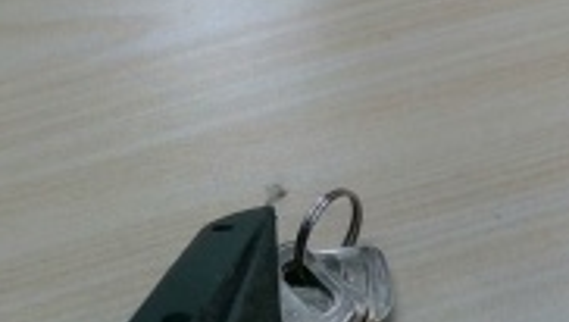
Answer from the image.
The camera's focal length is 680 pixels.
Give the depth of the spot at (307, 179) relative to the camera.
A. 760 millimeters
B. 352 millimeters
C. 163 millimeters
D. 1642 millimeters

C

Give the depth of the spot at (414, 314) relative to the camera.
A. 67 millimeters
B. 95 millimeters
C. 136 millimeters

C

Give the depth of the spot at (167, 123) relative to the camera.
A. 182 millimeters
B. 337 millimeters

A

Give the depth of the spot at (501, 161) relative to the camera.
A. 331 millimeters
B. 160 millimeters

B

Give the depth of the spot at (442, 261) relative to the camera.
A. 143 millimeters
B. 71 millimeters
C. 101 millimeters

A

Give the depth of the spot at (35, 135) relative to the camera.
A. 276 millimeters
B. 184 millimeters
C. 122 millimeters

B

